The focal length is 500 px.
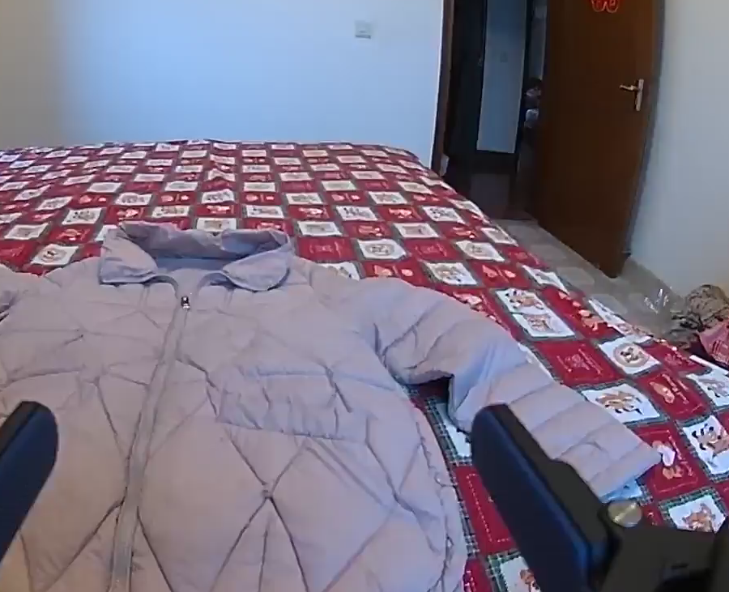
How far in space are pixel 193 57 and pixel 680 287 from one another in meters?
2.60

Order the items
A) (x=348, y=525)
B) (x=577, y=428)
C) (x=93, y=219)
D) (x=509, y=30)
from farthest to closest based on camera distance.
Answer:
(x=509, y=30), (x=93, y=219), (x=577, y=428), (x=348, y=525)

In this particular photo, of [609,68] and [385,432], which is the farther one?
[609,68]

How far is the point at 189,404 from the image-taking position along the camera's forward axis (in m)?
0.42

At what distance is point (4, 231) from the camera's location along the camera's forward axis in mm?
773

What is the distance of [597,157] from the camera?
244.8 cm

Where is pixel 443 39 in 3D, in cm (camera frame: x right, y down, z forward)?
(48.5, -136.5, 242.3)

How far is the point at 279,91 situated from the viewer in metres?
2.35

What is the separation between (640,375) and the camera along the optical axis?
57.3 cm

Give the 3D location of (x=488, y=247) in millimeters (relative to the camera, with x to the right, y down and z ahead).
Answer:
(240, -89, 927)

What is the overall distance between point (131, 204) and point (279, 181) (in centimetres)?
38.0

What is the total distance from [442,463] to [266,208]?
73.9 cm

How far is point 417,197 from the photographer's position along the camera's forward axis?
1.16 metres

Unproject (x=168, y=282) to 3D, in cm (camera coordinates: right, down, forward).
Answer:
(-26.8, -1.8, 64.7)

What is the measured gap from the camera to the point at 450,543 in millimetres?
336

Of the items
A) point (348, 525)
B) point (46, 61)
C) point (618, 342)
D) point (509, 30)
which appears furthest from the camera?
point (509, 30)

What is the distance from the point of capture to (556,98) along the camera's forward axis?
2740 mm

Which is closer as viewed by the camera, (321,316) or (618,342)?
(321,316)

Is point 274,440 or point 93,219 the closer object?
point 274,440

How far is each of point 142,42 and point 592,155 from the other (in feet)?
8.03

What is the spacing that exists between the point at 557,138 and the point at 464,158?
1581 mm

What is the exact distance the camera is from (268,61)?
2.26m

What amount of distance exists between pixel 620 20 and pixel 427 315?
2.34 m
